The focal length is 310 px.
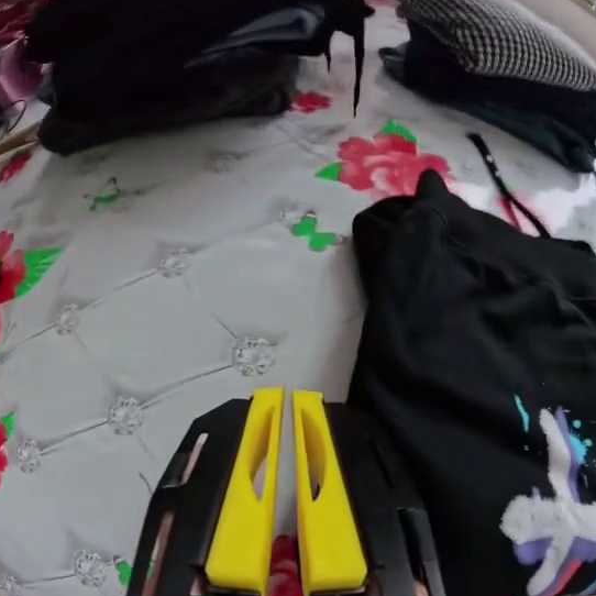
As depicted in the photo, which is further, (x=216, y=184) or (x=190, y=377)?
(x=216, y=184)

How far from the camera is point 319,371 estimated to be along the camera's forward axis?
0.740 feet

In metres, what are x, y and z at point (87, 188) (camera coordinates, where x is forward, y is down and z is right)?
(0.326, -0.151, -0.249)

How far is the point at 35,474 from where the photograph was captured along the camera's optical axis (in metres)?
0.178

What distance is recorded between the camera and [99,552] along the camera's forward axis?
0.151 metres

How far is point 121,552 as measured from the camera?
153mm

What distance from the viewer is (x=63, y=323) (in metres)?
0.244

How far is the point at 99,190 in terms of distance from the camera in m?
0.322

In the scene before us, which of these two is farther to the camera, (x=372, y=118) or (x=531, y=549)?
(x=372, y=118)

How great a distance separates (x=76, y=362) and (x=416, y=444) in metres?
0.281

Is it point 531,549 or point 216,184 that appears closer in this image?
point 531,549

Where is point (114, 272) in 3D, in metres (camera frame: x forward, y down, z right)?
(0.267, -0.033, -0.170)

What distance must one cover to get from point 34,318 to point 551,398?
19.01 inches

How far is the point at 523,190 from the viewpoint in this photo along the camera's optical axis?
1.124 ft

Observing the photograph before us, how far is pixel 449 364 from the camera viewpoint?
193 millimetres

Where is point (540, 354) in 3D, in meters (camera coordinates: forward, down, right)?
(0.216, 0.033, 0.208)

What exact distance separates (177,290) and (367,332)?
0.524ft

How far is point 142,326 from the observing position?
241 mm

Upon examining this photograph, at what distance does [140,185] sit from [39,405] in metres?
0.250

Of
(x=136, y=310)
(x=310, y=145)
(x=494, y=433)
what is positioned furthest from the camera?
(x=310, y=145)

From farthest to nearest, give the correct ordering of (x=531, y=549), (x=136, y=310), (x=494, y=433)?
(x=136, y=310), (x=494, y=433), (x=531, y=549)

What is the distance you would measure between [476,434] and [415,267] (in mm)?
125

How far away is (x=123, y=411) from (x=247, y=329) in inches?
4.70
